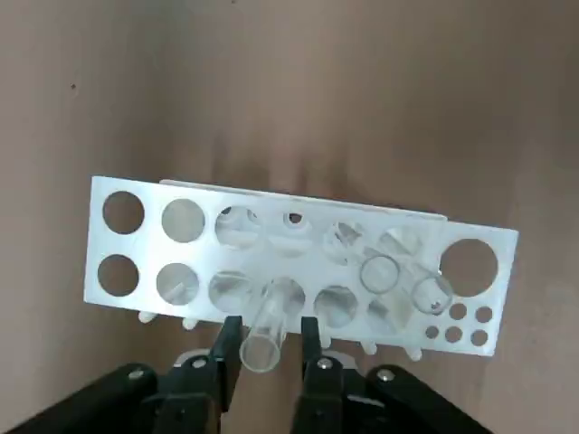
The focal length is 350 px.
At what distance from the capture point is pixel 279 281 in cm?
18.4

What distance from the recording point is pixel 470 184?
0.881ft

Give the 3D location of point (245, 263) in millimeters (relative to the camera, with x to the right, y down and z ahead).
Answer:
(-23, 21, 181)

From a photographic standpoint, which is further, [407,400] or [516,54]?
[516,54]

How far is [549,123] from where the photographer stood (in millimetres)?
262

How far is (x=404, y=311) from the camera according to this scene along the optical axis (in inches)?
7.34

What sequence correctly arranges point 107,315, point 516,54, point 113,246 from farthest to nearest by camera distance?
point 107,315 > point 516,54 > point 113,246

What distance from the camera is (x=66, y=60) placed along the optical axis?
27.0 centimetres

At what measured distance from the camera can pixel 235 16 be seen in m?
0.26

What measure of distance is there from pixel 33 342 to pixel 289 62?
31.2cm

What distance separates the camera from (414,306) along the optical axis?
180 mm

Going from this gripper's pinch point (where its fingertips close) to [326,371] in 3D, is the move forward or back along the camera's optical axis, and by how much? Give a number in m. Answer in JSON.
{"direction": "back", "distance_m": 0.052}

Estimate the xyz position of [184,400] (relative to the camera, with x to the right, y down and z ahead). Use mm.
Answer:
(-26, 43, 84)

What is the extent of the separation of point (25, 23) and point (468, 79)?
339 mm

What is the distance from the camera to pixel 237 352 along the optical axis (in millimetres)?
138

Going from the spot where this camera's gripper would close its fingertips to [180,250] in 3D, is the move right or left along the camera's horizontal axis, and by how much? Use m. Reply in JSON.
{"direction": "left", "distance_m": 0.049}

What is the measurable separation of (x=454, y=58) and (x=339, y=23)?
0.09m

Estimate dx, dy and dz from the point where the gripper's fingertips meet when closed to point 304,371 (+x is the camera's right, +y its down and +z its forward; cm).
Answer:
(1.3, -0.2, -4.3)

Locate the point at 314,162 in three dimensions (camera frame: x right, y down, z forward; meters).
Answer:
(0.018, -0.046, 0.271)

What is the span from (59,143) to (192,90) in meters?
0.12

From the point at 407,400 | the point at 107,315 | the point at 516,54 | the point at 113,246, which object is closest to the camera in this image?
the point at 407,400

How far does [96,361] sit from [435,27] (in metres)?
0.38

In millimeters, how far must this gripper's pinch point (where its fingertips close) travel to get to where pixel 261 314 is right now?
11

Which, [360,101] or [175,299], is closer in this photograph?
[175,299]

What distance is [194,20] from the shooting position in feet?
0.86

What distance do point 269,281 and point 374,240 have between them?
0.192 ft

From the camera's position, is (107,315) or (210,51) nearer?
(210,51)
